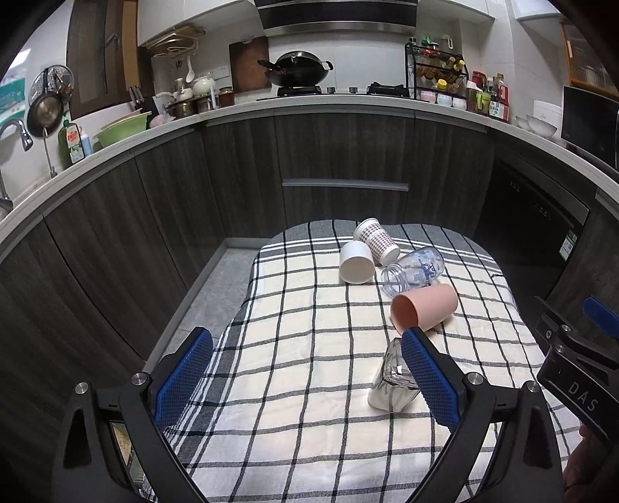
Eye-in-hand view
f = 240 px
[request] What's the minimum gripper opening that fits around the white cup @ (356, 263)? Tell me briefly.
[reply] 2.5 in or so.
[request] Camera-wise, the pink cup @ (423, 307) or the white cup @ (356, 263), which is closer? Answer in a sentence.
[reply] The pink cup is closest.
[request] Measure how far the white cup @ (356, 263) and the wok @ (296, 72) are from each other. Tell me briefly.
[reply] Approximately 41.5 in.
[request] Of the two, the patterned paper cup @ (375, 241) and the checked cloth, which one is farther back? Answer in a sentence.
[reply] The patterned paper cup is the farther one.
